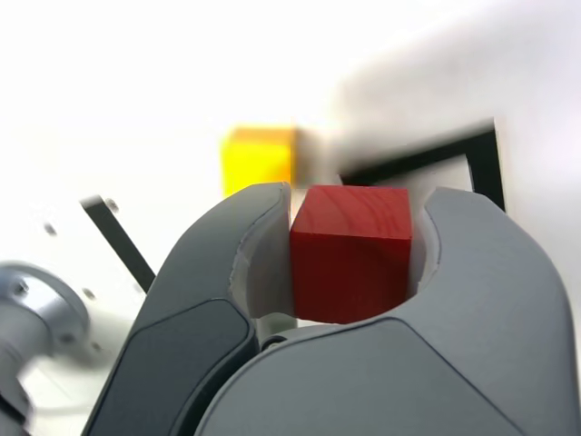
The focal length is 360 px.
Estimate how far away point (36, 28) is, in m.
0.211
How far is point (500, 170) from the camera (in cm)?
22.4
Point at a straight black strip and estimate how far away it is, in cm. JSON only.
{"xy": [95, 208], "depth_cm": 26.9}
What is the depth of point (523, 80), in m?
0.198
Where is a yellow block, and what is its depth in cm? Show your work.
Location: (257, 153)
Opposite edges: (222, 161), (294, 161)
Size in pixels = 294 − 222 = 72 px
Real size ≈ 3.9 cm
Distance from the camera = focal length × real size / size in pixels = 360 × 3.9 / 72 = 19.5 cm
